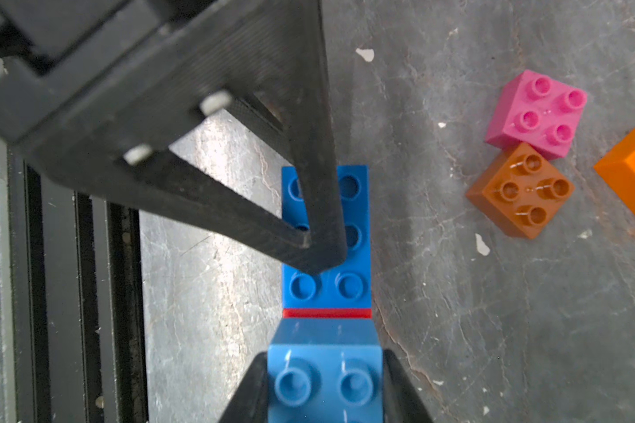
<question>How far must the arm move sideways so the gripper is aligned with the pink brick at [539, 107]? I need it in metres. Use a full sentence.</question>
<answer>With respect to the gripper tips, the lateral displacement of the pink brick at [539, 107] is 0.103 metres right.</answer>
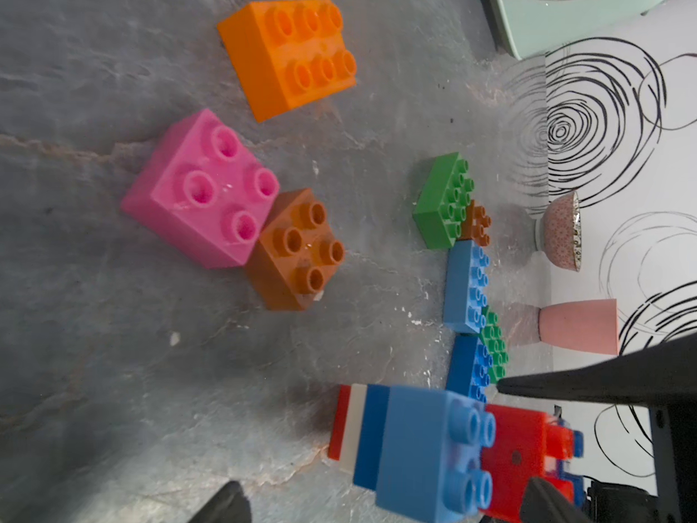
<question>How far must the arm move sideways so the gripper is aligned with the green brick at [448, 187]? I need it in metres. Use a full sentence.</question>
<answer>With respect to the gripper tips, the lateral displacement of the green brick at [448, 187] is 0.045 metres right.</answer>
